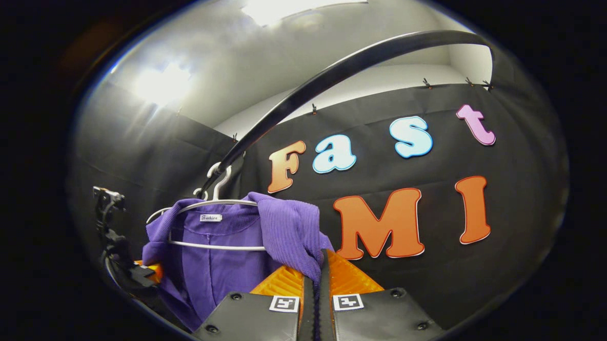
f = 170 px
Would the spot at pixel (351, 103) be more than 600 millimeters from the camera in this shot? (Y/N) Y
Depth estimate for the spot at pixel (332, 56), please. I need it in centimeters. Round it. roughly 182 centimeters
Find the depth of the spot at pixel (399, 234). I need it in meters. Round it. roughly 0.51 meters
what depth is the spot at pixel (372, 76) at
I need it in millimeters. roughly 1771 millimeters
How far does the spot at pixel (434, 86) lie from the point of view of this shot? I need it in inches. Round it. roughly 26 inches
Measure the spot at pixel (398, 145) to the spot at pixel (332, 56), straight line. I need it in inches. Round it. roughly 83 inches
